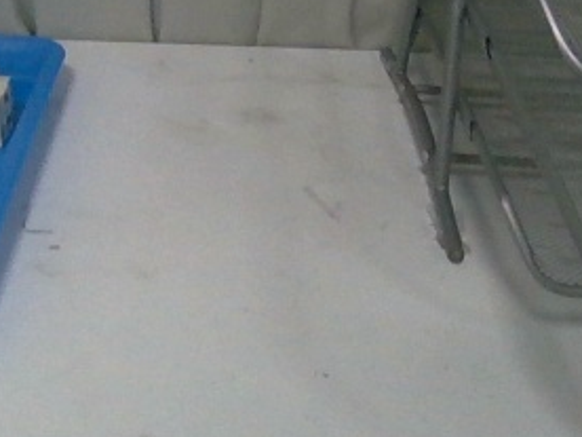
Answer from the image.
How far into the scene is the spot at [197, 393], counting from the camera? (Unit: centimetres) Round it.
43
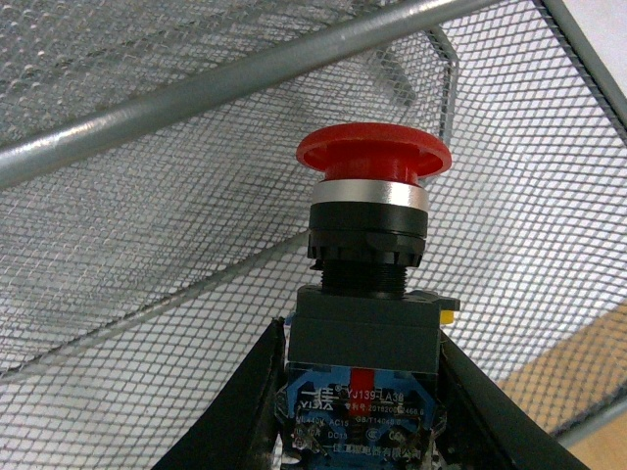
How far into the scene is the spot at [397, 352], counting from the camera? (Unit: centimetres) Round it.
8
